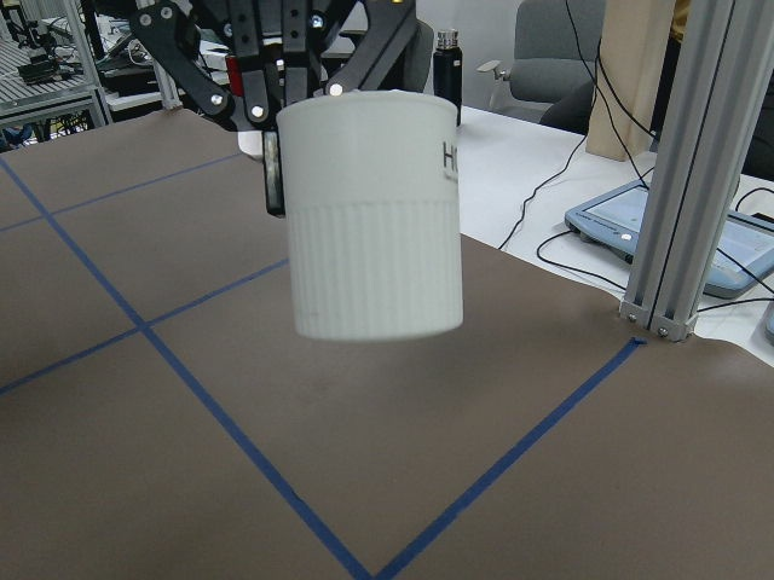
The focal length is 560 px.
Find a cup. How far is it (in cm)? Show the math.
Location: (369, 156)
Edges: (366, 91), (374, 339)
Size in the image = sqrt((374 - 366)**2 + (339 - 91)**2) = 248 px
Physical size ~ 10.5 cm
Depth = focal length * physical size / size in the image = 560 * 10.5 / 248 = 23.7 cm
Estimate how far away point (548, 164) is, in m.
1.20
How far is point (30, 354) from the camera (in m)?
0.60
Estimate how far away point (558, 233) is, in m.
0.96
